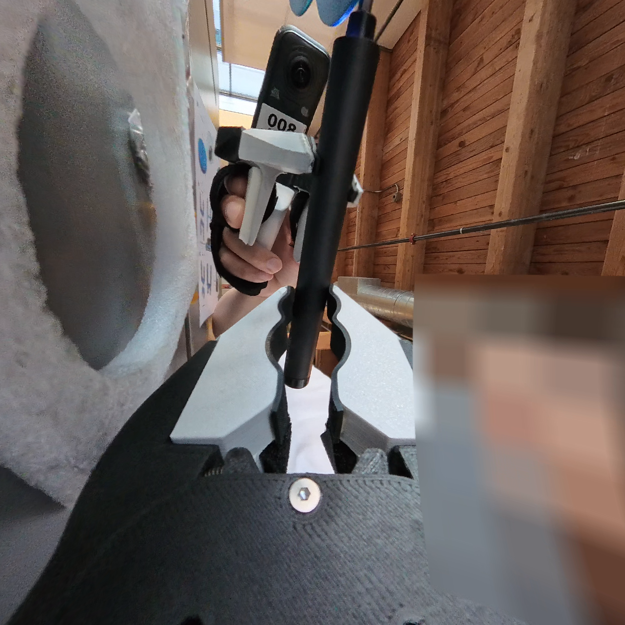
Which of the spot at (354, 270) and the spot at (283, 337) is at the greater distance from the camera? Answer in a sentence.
The spot at (354, 270) is more distant.
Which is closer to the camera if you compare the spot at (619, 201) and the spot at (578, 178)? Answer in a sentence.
The nearer one is the spot at (619, 201).
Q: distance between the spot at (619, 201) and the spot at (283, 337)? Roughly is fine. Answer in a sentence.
I get 1.9 m.
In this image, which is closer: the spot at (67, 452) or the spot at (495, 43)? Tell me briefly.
The spot at (67, 452), I think.
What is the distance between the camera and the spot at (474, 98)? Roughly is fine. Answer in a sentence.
That's 2.5 m.
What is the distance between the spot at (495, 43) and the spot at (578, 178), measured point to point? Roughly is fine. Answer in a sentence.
I'd say 1.6 m.
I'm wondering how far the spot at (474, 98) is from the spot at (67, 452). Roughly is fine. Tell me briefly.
Just about 3.6 m.
